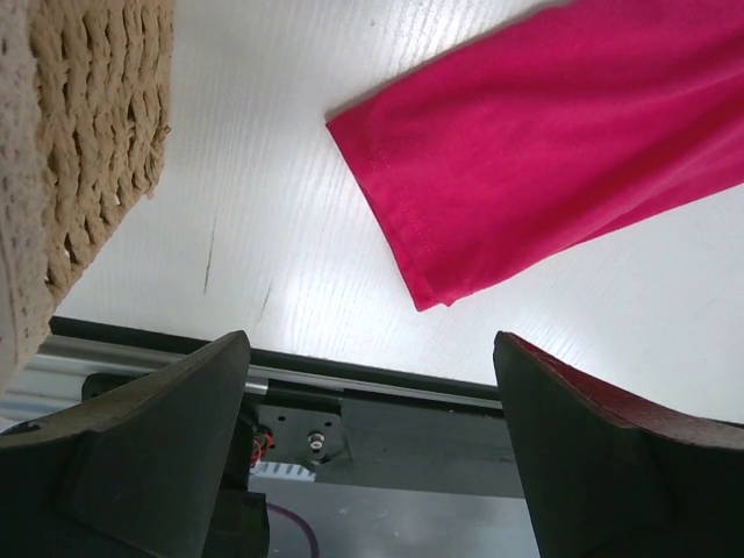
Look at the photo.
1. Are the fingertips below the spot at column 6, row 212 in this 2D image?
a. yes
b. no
a
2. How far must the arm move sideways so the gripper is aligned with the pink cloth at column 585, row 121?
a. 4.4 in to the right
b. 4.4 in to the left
a
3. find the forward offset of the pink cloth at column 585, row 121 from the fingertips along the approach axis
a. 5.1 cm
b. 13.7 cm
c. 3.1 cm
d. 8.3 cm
b
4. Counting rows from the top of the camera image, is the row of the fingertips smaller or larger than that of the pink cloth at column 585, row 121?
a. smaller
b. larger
b
